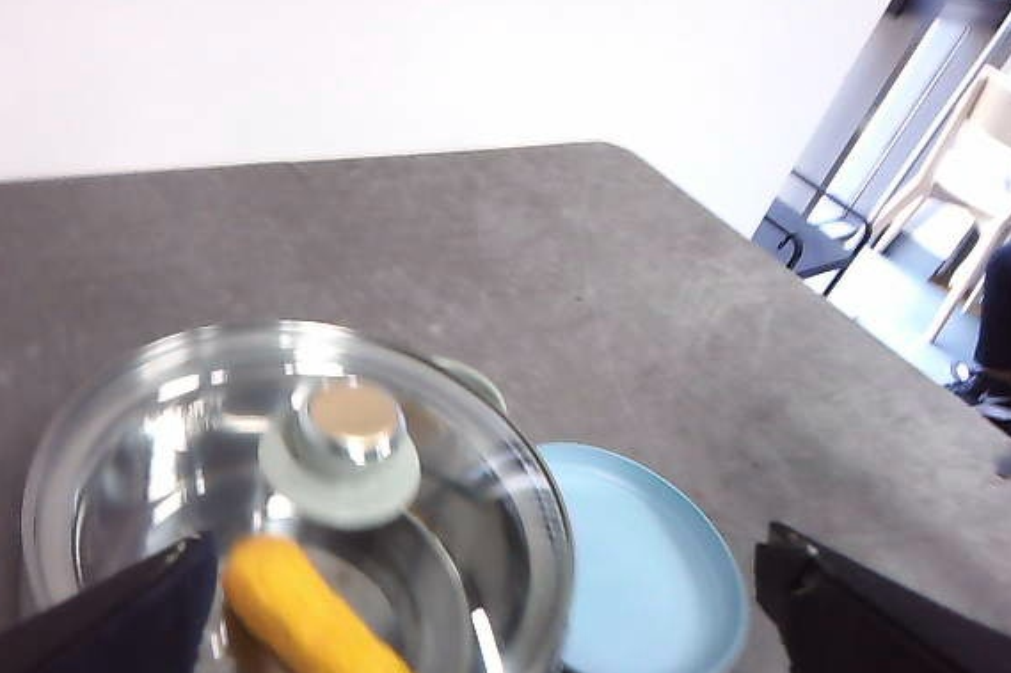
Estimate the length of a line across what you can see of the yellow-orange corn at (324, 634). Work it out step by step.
Physical span: about 4.2 cm
Opposite edges: (286, 670), (353, 609)
Span in the image = sqrt((353 - 286)^2 + (670 - 609)^2) = 91 px
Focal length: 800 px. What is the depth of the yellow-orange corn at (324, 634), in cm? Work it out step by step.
Distance = focal length * physical span / span in the image = 800 * 4.2 / 91 = 36.9 cm
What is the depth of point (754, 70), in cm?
129.6
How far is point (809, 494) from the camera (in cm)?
70.8
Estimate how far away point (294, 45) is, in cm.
78.2
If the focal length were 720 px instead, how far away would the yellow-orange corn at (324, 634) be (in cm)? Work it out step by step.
Distance = focal length * physical span / span in the image = 720 * 4.2 / 91 = 33.2 cm
